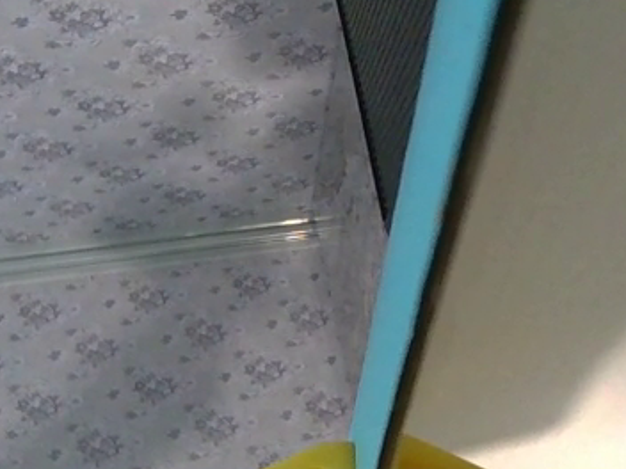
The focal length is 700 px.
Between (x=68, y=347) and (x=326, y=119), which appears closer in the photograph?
(x=326, y=119)

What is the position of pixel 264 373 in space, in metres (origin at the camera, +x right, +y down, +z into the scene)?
(-0.059, 0.169, 0.856)

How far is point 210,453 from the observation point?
80.6cm

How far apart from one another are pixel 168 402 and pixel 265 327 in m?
0.147

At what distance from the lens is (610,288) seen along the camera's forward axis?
4.31 inches

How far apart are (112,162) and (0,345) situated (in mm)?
274

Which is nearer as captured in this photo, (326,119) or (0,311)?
(326,119)

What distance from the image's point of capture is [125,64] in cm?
64.9

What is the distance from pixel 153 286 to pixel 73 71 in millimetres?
337

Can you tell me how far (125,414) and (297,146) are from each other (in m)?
0.370

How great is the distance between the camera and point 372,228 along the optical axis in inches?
24.19

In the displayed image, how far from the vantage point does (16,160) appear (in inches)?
29.20

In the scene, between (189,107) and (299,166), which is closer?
(189,107)

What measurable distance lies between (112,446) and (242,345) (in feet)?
0.610

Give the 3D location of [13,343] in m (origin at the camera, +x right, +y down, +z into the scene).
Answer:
(-0.359, 0.131, 0.855)

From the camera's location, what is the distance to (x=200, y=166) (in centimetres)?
80.6

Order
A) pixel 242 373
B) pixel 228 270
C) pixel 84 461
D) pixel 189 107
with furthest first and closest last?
pixel 228 270, pixel 242 373, pixel 84 461, pixel 189 107

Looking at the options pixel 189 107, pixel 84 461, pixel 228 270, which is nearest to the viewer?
pixel 189 107

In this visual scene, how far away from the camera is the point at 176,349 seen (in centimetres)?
86.5

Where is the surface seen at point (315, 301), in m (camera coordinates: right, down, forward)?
(0.004, 0.086, 0.907)

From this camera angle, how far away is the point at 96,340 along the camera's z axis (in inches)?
34.01

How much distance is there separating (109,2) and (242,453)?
507mm

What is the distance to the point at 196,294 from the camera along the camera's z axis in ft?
2.961
